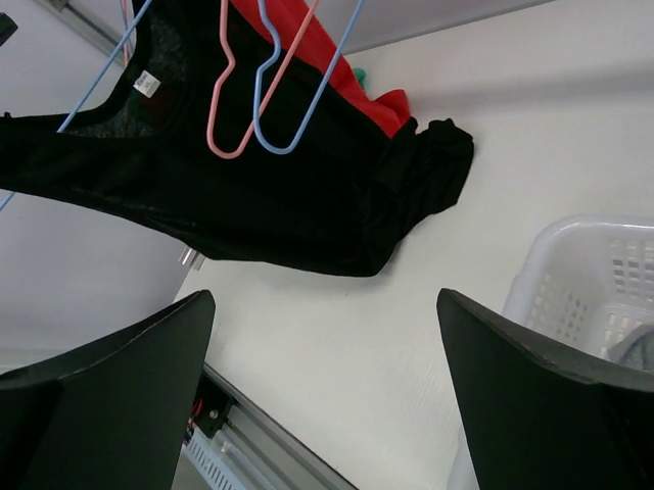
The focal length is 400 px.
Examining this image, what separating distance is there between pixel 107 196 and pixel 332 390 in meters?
0.349

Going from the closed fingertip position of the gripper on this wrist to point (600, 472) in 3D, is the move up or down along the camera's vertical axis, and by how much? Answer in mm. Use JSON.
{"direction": "down", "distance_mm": 19}

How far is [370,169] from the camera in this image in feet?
1.836

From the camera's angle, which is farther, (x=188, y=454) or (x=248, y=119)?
(x=188, y=454)

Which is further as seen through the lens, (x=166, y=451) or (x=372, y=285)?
(x=372, y=285)

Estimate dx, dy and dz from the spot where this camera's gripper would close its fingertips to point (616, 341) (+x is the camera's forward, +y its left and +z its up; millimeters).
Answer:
(198, -255, -63)

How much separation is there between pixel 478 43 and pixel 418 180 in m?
0.273

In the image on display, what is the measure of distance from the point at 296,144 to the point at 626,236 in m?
0.351

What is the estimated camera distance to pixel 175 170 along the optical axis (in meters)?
0.412

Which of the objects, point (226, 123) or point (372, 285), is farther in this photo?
point (372, 285)

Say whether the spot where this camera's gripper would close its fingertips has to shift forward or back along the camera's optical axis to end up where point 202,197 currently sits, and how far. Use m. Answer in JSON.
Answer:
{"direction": "forward", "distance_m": 0.283}

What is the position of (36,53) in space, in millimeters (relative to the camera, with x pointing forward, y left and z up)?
(684, 505, 341)

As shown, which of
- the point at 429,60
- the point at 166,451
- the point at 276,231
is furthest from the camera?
the point at 429,60

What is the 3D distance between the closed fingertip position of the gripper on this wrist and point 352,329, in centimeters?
40.3

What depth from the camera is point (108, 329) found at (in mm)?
866

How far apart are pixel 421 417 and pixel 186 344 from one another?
14.74 inches

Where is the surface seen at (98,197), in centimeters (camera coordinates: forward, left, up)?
(38.8, 22.5, 5.2)

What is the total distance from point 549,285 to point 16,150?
1.545 feet

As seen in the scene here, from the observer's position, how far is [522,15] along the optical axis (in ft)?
1.955

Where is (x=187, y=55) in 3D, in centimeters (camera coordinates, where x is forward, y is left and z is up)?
(39.6, 14.1, 19.5)

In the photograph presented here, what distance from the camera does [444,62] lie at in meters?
0.661

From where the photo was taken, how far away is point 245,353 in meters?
0.657

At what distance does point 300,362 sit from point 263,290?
0.568 feet

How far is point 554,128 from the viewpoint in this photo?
1.581ft

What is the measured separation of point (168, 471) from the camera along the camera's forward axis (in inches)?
4.25

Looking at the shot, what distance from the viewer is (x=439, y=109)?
619 millimetres

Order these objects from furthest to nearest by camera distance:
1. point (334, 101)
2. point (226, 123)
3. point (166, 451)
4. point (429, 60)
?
1. point (429, 60)
2. point (334, 101)
3. point (226, 123)
4. point (166, 451)
